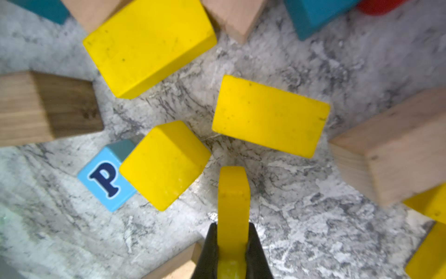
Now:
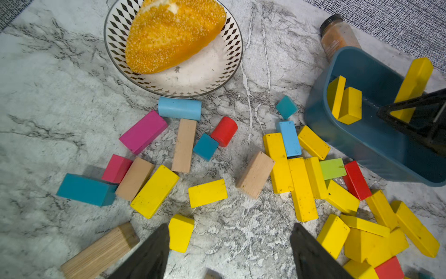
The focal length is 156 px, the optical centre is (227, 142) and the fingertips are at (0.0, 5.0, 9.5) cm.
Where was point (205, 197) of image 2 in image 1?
[257, 123]
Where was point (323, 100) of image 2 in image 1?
out of view
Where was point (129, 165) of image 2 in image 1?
out of view
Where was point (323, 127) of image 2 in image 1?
out of view
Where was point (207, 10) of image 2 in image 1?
out of view
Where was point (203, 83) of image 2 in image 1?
out of view
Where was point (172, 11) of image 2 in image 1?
out of view
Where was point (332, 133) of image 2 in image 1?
out of view
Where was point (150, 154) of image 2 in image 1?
out of view
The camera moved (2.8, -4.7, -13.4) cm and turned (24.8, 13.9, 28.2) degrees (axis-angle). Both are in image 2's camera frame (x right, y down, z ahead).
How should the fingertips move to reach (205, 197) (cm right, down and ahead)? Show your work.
In image 1: (257, 123)
Lens distortion: small
With the camera's turn undone = (257, 123) rotated by (-24.8, -13.9, -28.2) degrees = (224, 187)
Disparity in x = 224 − 205 = 19 px
Pixels from centre = 224 − 227 = -3 px
Depth = (focal length × move right − pixels from centre × move ahead) ÷ disparity = (156 × 2.8 − (-3) × (-13.4)) ÷ 19 = (436.8 − 40.2) ÷ 19 = 396.6 ÷ 19 = 20.9 cm
Right of the camera ≈ -3.0 cm
Down from the camera ≈ 6.9 cm
From the fingertips = (right, down, depth) − fingertips = (-3.0, 6.9, 20.9) − (0.0, 5.0, 9.5) = (-3.0, 1.9, 11.4) cm
Between the fingers? no
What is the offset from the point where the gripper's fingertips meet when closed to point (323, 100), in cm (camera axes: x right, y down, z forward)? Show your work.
In image 1: out of view, so can't triangulate
Estimated depth ≈ 23.7 cm
Right of the camera ≈ 14.5 cm
Down from the camera ≈ -5.9 cm
From the fingertips = (right, down, depth) − fingertips = (14.5, -5.9, 23.7) − (0.0, 5.0, 9.5) = (14.5, -10.9, 14.2) cm
Between the fingers? no
